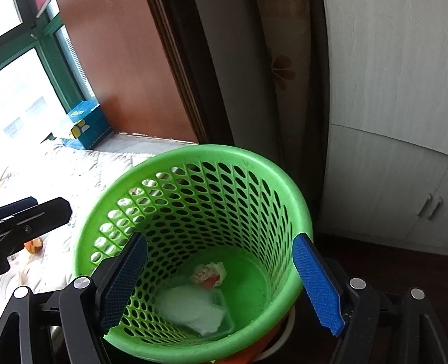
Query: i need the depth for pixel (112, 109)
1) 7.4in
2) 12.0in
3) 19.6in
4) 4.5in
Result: 3
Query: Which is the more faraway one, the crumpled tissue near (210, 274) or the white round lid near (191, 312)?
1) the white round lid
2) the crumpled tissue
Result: 2
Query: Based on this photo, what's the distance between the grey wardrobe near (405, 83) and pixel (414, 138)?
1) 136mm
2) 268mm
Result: 1
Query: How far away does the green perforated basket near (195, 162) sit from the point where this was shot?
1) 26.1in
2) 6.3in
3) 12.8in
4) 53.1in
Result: 3
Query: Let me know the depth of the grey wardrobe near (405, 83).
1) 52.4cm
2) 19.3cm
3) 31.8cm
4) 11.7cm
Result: 3
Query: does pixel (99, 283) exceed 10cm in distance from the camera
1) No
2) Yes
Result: 1
